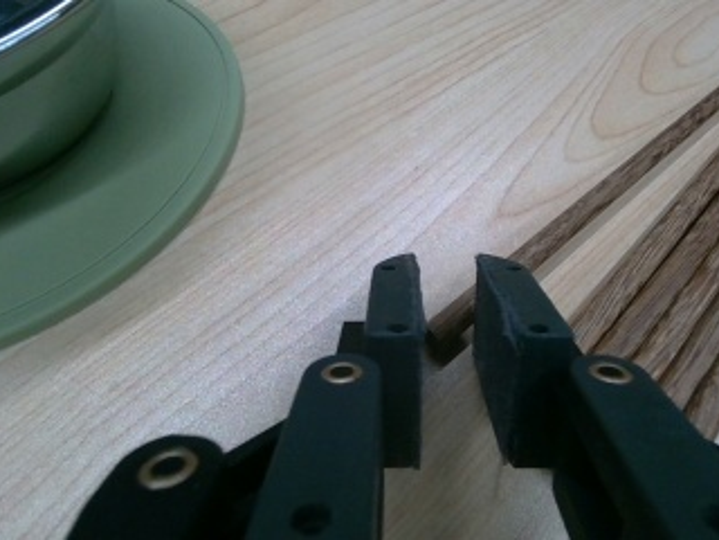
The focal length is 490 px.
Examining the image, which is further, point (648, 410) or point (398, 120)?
point (398, 120)

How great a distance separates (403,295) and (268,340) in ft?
0.141

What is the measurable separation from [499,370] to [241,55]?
0.143 meters

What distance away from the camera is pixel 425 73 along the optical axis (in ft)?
0.532

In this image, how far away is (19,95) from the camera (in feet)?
0.360

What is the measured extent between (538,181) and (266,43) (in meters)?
0.106

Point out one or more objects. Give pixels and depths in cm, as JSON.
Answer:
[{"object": "green plate", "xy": [90, 226], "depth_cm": 12.8}]

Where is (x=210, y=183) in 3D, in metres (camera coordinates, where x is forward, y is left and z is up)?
(0.136, 0.040, 0.024)

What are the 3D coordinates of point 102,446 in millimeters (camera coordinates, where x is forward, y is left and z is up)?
(104, 52, -36)

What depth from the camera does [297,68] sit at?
0.542ft

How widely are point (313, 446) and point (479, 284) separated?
0.047 metres

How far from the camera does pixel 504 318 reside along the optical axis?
0.249ft

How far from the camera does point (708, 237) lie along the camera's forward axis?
0.397 feet

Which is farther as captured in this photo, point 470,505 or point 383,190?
point 383,190

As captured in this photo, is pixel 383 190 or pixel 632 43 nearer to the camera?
pixel 383 190

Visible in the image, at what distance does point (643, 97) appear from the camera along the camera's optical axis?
0.501ft

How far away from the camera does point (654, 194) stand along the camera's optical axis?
131 mm

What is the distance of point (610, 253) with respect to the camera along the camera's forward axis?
12.2cm
